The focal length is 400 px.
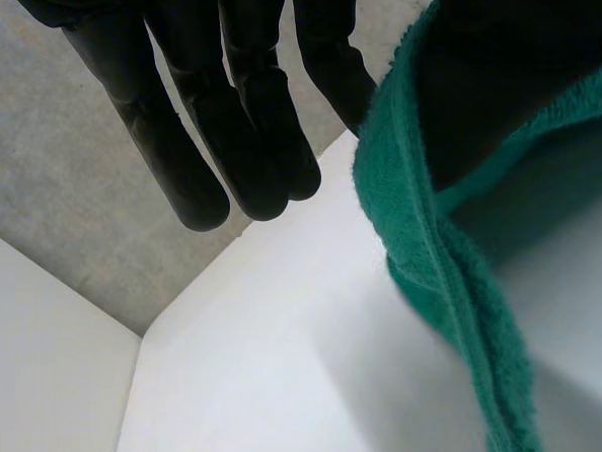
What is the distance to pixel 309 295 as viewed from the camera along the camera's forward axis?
0.39m

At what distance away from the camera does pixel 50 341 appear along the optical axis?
0.54 metres

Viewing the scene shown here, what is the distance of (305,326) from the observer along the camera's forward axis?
0.36 meters

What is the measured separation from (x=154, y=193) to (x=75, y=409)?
344 millimetres

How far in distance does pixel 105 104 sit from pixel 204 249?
286 millimetres

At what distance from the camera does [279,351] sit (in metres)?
0.36

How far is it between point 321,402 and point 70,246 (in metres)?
0.57

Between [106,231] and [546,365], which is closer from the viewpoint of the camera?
[546,365]

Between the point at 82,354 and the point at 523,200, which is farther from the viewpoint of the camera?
the point at 82,354

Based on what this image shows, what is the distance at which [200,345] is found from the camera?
1.639 ft

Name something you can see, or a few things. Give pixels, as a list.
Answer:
- towel (433,273)

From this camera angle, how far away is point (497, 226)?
10.90 inches

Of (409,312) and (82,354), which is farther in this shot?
(82,354)

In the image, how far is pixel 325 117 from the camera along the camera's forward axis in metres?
0.72

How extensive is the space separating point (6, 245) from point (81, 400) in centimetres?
31.1

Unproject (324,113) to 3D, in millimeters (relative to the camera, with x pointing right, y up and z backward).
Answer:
(43, 204, -715)

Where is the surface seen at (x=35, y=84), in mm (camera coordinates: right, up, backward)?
(-397, 212, -596)

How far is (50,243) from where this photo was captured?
660 millimetres
